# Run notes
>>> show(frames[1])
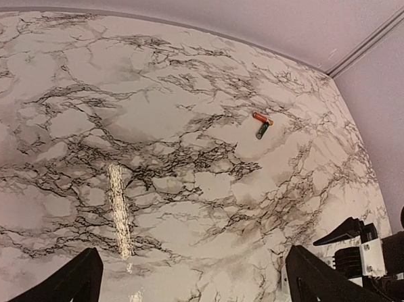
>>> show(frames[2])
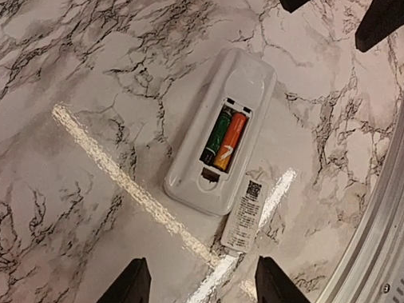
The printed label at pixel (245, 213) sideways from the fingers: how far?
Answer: right: 3.2 centimeters
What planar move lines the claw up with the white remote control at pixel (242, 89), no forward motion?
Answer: right: 3.0 centimeters, up: 3.4 centimeters
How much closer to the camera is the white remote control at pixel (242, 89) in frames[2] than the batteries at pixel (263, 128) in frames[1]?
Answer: 19.8 centimeters
